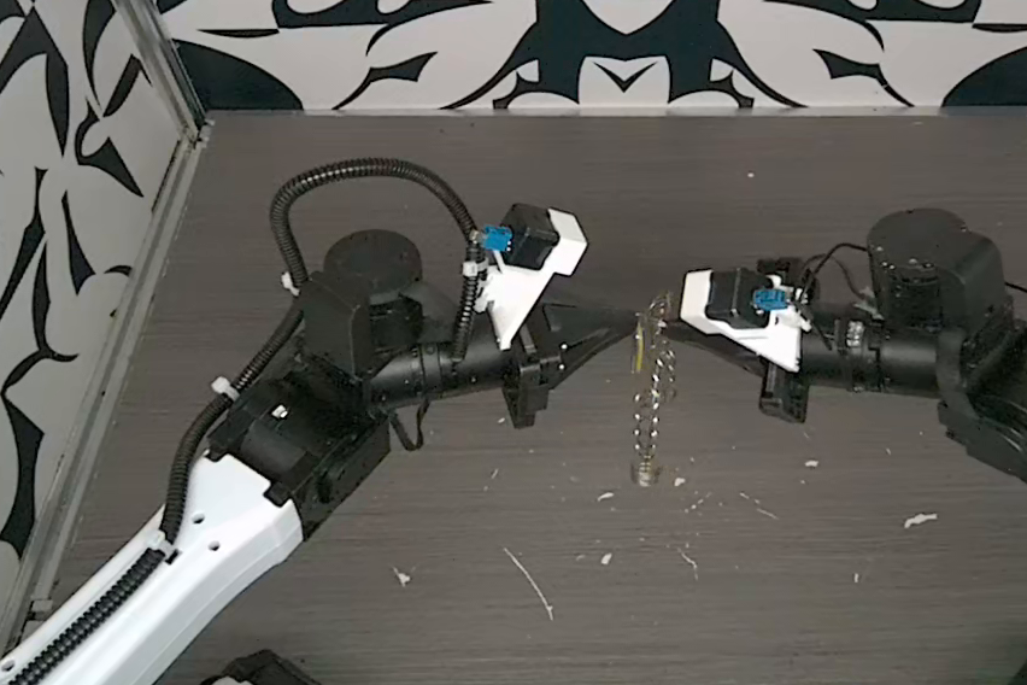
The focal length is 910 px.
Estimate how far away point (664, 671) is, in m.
0.802
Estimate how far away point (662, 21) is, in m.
1.156
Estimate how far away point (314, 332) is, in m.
0.534
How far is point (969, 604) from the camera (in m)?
0.842
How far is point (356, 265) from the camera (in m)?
0.536
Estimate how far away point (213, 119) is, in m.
1.249
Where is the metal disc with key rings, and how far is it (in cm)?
(653, 382), 65.0 cm
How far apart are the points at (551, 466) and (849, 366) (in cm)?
44.0
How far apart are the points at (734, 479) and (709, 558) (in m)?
0.082
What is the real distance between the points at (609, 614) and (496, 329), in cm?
38.5
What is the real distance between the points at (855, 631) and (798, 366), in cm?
38.9
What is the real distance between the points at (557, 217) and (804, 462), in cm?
48.9
